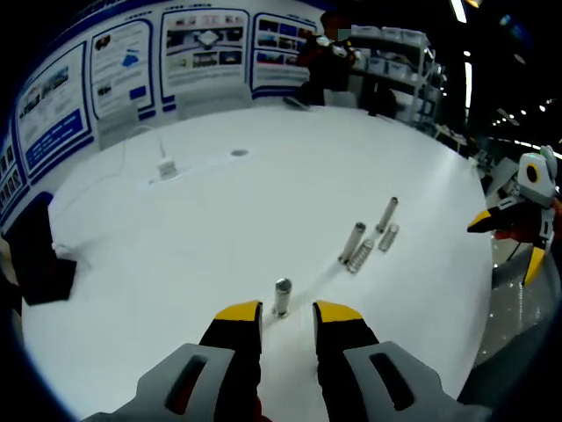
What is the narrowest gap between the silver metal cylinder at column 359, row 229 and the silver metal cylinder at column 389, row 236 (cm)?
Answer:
5.2
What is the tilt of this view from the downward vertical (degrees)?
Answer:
49
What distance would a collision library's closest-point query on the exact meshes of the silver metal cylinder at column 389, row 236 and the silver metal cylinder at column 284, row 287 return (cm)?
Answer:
14.5
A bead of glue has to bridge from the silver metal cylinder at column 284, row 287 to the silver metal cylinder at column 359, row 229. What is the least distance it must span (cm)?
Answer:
8.5
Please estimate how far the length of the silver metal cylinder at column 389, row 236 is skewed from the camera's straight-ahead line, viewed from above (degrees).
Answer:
42
